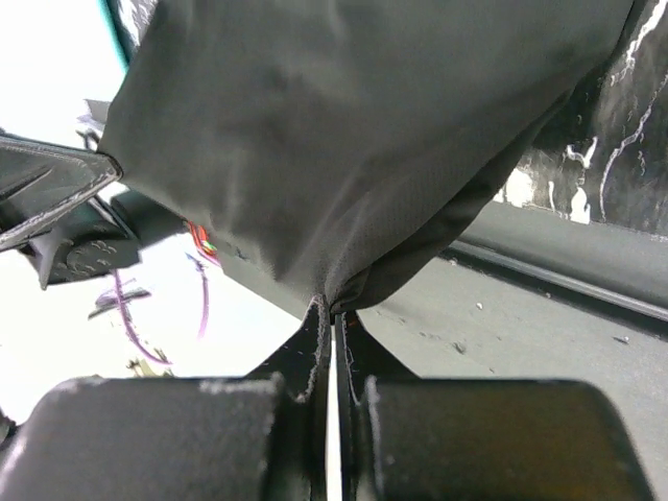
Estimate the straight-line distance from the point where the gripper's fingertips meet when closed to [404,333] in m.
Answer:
0.14

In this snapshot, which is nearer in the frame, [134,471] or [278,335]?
[134,471]

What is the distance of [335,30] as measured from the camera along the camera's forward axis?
0.19 m

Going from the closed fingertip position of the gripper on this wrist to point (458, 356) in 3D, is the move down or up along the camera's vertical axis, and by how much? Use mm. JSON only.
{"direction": "down", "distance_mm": 44}

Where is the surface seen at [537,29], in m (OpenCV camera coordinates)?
(0.072, -0.082, 0.147)

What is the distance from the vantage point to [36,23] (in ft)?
1.67

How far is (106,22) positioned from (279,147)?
28.8 centimetres

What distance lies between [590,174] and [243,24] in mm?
187

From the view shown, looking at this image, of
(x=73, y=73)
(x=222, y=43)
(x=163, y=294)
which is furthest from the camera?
(x=163, y=294)

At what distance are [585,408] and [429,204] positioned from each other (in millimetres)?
127

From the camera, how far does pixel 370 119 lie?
0.18 m

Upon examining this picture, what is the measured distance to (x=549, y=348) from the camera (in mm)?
208

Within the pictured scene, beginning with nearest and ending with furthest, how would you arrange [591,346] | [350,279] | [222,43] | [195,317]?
1. [350,279]
2. [591,346]
3. [222,43]
4. [195,317]

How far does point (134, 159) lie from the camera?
0.24 m

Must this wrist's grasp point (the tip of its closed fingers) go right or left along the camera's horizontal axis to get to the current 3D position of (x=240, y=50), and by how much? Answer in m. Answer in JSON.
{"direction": "left", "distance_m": 0.051}

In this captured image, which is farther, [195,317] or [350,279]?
[195,317]

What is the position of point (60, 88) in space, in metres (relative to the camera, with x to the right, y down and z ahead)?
(-0.387, -0.232, 0.562)

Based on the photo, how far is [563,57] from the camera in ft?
0.48

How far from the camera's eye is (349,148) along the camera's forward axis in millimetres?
189

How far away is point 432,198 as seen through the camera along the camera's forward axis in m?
0.15

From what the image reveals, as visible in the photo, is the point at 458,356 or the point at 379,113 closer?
the point at 379,113

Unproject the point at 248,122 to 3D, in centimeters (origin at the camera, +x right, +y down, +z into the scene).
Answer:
(-4.8, -7.1, 21.8)

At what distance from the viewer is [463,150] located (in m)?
0.16

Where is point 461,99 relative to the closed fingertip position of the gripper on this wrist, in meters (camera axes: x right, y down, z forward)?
(0.052, -0.082, 0.016)

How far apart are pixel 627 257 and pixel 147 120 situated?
25.1 centimetres

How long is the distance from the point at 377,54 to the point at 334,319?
0.13m

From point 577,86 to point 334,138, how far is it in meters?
0.10
